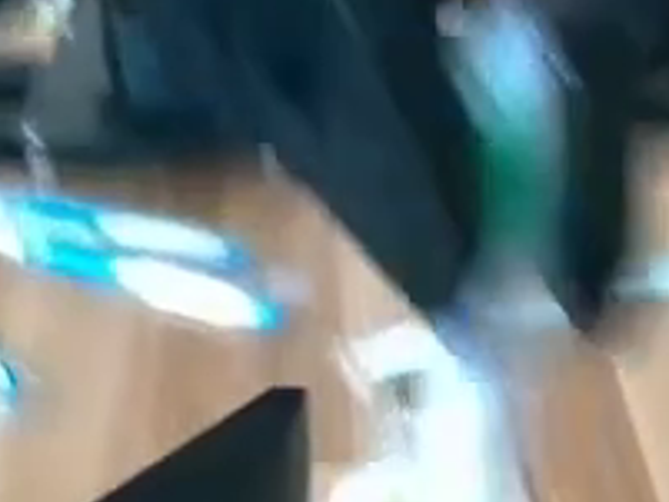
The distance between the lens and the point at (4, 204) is 49 cm.
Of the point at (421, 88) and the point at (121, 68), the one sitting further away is the point at (121, 68).
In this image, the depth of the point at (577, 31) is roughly 13 cm.
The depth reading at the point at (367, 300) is 44 cm.
